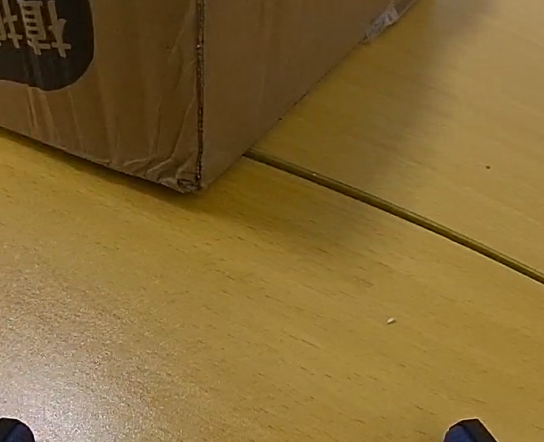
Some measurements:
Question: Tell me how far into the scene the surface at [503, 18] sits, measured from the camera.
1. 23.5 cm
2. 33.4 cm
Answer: 2. 33.4 cm

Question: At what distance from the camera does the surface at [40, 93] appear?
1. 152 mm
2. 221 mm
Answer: 1. 152 mm

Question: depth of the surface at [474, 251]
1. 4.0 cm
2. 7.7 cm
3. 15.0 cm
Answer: 3. 15.0 cm

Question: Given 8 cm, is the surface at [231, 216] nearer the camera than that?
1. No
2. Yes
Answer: 1. No

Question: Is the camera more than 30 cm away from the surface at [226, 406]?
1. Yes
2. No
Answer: 2. No

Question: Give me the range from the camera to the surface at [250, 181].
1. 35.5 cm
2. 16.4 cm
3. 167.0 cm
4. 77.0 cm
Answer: 2. 16.4 cm

